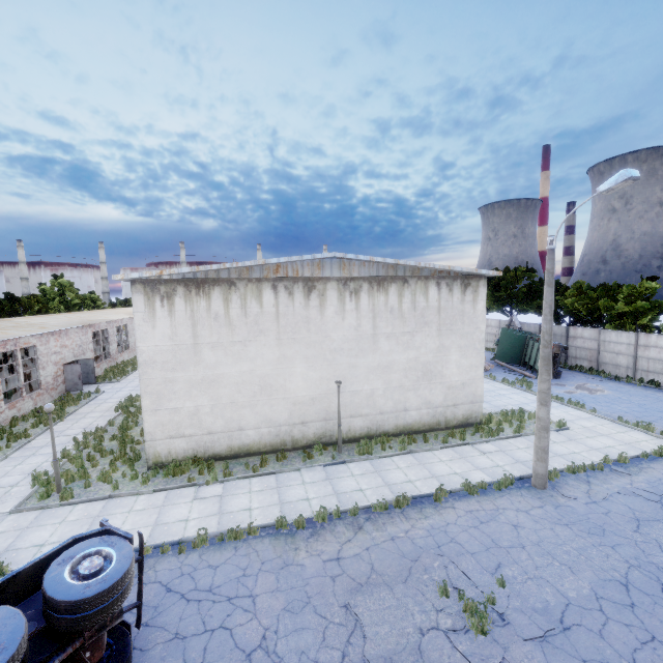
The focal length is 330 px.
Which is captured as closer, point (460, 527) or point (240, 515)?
point (460, 527)

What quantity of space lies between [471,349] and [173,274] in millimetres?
14525

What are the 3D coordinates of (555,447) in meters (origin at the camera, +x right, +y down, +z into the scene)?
(10.30, 5.31, 15.23)

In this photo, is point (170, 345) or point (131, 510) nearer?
point (131, 510)

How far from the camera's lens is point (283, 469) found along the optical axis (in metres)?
13.6

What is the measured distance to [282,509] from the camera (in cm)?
1127

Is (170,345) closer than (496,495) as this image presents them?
No

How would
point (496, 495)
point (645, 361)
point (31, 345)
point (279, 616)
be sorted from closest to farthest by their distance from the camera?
point (279, 616)
point (496, 495)
point (31, 345)
point (645, 361)

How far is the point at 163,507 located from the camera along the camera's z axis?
1154 centimetres

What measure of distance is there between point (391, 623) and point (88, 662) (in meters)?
5.82

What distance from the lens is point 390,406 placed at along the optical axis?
1642 cm

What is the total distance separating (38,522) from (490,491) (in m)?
15.4

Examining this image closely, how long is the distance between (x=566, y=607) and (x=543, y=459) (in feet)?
16.9

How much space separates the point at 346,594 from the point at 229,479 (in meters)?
6.65

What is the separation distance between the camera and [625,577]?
830 centimetres

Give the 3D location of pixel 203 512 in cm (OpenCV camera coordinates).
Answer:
(-432, 610, 1119)

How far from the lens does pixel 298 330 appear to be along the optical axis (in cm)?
1494

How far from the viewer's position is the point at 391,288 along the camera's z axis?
15.8m

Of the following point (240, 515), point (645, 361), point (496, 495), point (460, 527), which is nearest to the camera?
point (460, 527)

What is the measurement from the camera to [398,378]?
1638 centimetres

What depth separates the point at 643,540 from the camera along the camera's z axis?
9.51m

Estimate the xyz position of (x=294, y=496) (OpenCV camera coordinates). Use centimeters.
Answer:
(-133, 596, 1195)

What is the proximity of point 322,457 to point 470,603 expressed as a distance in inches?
322
